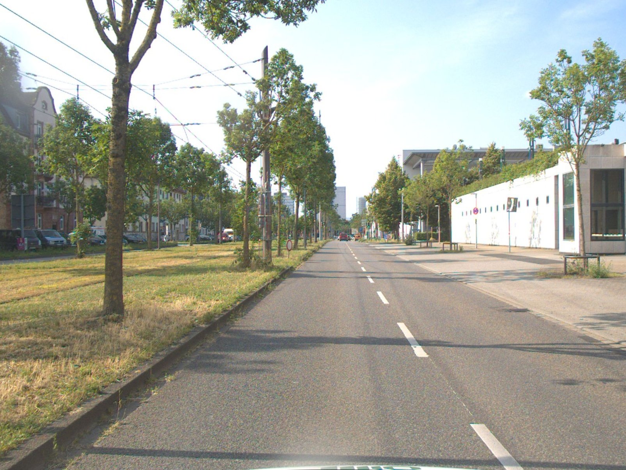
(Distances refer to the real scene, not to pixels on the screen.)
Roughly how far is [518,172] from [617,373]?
48124 mm

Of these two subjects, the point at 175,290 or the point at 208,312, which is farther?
the point at 175,290

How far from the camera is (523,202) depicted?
166 ft

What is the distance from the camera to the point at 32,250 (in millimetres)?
49879

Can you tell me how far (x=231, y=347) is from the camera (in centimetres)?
832

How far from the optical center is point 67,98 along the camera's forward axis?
114 ft

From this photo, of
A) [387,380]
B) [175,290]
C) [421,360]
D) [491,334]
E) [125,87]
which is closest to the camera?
[387,380]

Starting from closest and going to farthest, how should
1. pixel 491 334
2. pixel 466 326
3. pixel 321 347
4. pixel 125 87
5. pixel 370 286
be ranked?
pixel 321 347 < pixel 125 87 < pixel 491 334 < pixel 466 326 < pixel 370 286

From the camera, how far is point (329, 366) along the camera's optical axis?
7225 mm

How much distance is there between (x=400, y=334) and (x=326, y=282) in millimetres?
9351

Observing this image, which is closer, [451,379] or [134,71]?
[451,379]

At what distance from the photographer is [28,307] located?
1117cm

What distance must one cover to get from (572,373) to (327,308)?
20.2 feet

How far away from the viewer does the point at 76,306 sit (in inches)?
432

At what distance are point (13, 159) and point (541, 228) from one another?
3998 centimetres

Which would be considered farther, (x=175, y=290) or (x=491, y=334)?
(x=175, y=290)

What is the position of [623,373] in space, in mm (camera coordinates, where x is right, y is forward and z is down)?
(3458, 6923, 1469)

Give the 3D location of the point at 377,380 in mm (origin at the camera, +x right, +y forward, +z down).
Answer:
(669, 6507, 1430)

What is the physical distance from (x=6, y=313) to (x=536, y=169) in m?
42.5

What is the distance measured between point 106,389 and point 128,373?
0.57 meters

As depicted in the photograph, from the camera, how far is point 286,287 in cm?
1709

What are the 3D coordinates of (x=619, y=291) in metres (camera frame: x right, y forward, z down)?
(7.50, 15.16, 1.30)

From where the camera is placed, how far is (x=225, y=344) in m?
8.53
